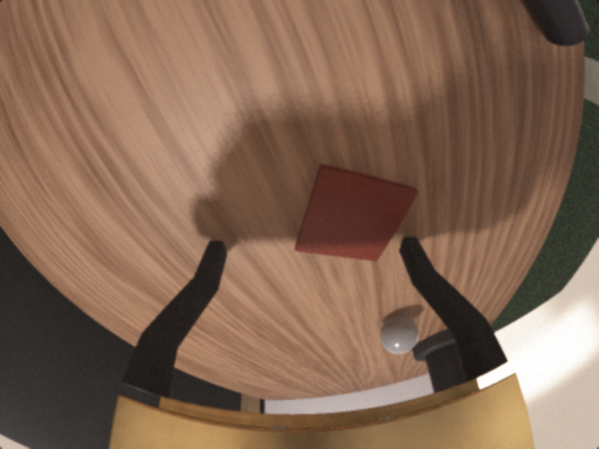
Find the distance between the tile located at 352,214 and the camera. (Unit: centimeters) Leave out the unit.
11.9
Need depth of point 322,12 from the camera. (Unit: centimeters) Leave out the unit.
6.1
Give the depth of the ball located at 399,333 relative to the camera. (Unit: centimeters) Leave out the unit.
18.0
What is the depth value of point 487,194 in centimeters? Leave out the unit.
11.6
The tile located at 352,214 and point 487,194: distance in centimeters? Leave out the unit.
9.6
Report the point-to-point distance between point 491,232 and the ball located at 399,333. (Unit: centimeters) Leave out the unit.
11.9
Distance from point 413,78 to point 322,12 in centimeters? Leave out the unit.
4.7
